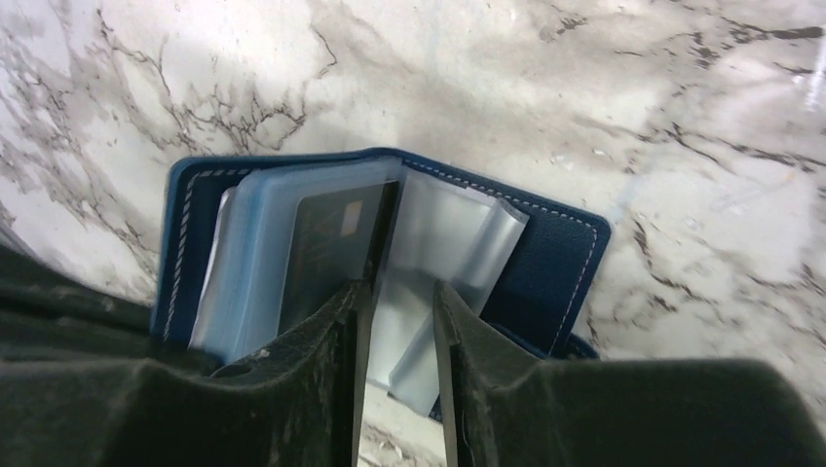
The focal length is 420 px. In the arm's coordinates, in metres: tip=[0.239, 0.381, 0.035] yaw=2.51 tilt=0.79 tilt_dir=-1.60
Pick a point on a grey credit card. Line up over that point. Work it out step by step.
Grey credit card: at (342, 218)
Going straight down, the gripper lands at: (414, 280)
Offset right in the picture ≈ -0.005 m
Offset up in the picture ≈ 0.029 m
Picture right, in the arm's axes = (cos(yaw), sin(yaw)) = (cos(2.51), sin(2.51)) = (-0.807, 0.590)
Picture up, in the arm's axes = (-sin(yaw), cos(yaw)) = (-0.590, -0.807)
Move = offset right × picture right + offset up × picture up = -0.005 × (-0.807, 0.590) + 0.029 × (-0.590, -0.807) = (-0.013, -0.026) m
Target = tip + move = (0.239, 0.381) + (-0.013, -0.026) = (0.226, 0.355) m
Length of the move = √((-0.013)² + (-0.026)²) = 0.029 m
Lined up before the move (within 0.02 m)? 0.029 ≥ 0.02, so no
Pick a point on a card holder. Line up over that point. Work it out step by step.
Card holder: at (538, 296)
Going straight down, the gripper lands at: (414, 280)
Offset right in the picture ≈ 0.044 m
Offset up in the picture ≈ 0.000 m
Picture right, in the arm's axes = (cos(yaw), sin(yaw)) = (cos(2.51), sin(2.51)) = (-0.807, 0.590)
Picture up, in the arm's axes = (-sin(yaw), cos(yaw)) = (-0.590, -0.807)
Move = offset right × picture right + offset up × picture up = 0.044 × (-0.807, 0.590) + 0.000 × (-0.590, -0.807) = (-0.036, 0.026) m
Target = tip + move = (0.239, 0.381) + (-0.036, 0.026) = (0.203, 0.407) m
Length of the move = √((-0.036)² + 0.026²) = 0.044 m
Lined up before the move (within 0.02 m)? 0.044 ≥ 0.02, so no
